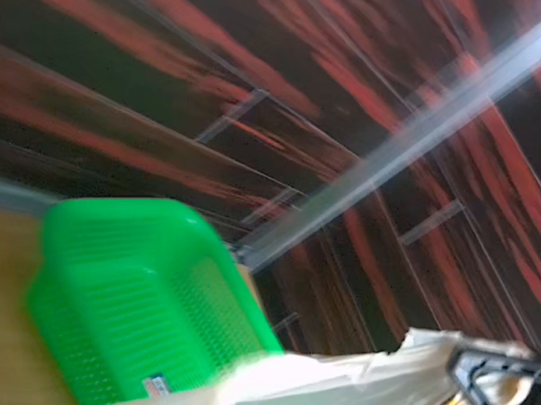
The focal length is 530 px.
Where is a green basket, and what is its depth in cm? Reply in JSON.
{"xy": [147, 316], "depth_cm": 64.6}
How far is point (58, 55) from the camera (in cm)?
47.3
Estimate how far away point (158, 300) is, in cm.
67.7
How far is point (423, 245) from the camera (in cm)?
81.8
